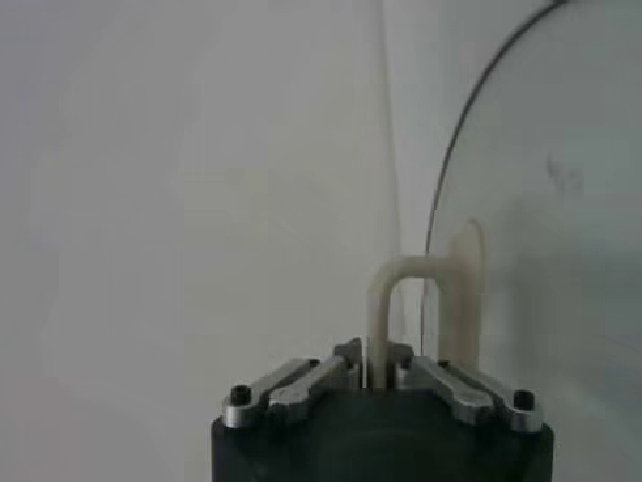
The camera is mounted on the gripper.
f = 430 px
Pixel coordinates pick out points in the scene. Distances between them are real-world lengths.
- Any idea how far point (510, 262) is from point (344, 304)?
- 0.229 metres.
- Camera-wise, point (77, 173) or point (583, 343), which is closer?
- Point (583, 343).
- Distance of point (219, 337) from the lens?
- 0.441 metres.
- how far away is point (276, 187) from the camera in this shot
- 0.432 metres.
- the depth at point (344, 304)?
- 0.443 metres.
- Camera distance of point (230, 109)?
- 0.426 metres.
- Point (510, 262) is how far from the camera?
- 0.236 metres.
